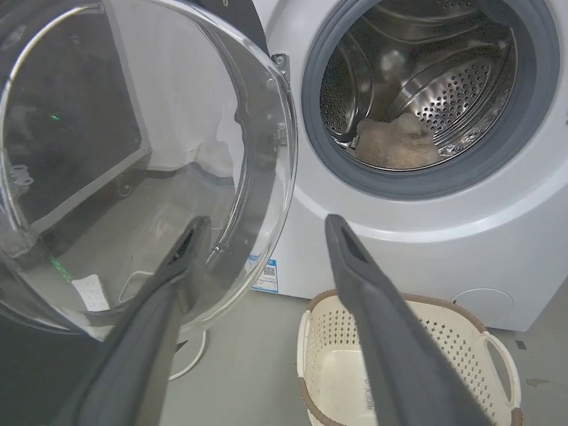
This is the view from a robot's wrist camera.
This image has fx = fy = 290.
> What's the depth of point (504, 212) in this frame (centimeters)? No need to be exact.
The estimated depth of point (504, 212) from the camera is 48 cm.
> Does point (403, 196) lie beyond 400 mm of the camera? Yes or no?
yes
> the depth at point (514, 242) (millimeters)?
Point (514, 242) lies at roughly 490 mm from the camera.
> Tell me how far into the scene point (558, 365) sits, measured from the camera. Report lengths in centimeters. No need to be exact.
From where the picture was taken, point (558, 365) is about 57 cm away.
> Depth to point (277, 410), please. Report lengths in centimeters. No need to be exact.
The distance from the camera to point (277, 410) is 53 cm.
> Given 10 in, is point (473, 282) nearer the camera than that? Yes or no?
no
